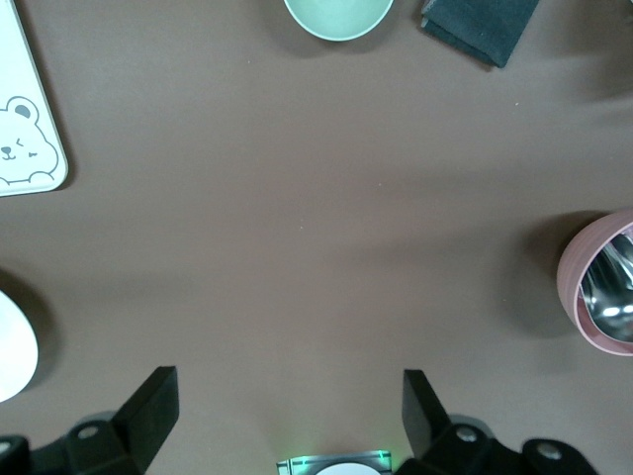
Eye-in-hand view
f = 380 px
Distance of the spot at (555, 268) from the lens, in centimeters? That's 55.6 cm.
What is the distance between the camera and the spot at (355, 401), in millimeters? It's 618 mm away.
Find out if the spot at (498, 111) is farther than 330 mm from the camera yes
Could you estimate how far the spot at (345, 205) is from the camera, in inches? 20.1 in.
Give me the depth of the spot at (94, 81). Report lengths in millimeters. It's roughly 449 mm from the lens.
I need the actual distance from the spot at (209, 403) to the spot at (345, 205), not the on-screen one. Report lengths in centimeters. 38.4 cm
